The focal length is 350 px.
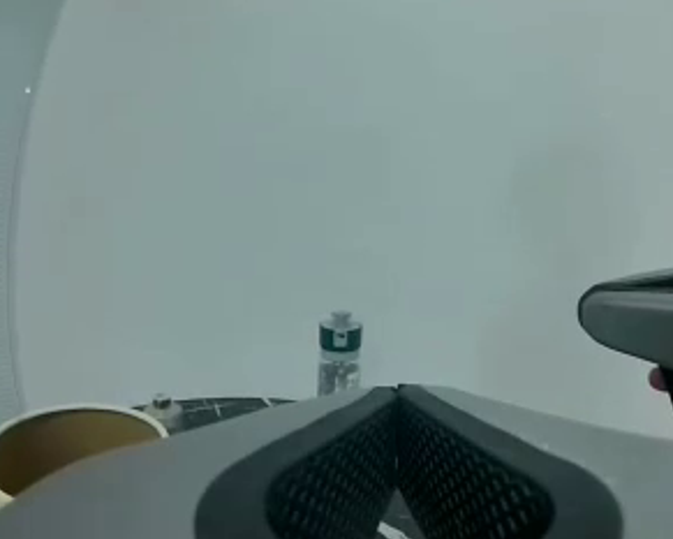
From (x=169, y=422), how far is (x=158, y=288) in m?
0.563

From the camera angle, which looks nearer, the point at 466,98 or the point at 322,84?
the point at 466,98

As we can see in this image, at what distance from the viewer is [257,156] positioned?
0.915 metres

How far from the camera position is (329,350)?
562mm

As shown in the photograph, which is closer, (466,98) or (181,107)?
(466,98)

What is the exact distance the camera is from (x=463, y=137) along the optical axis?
0.722 meters

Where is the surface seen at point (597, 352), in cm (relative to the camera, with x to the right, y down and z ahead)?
(56.3, 20.7, 64.4)

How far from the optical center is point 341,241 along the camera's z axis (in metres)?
0.847

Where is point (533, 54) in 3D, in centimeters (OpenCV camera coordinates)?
(45.6, -50.4, 63.9)

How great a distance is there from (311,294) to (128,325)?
64.5cm

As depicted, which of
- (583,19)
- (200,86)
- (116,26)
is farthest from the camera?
(116,26)

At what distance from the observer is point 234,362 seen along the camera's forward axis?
3.128 feet

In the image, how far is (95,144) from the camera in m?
1.152

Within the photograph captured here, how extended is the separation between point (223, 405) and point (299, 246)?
40.9 centimetres

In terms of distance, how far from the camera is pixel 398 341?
810 mm

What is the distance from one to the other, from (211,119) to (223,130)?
0.064 metres

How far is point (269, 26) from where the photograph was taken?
2.942 ft
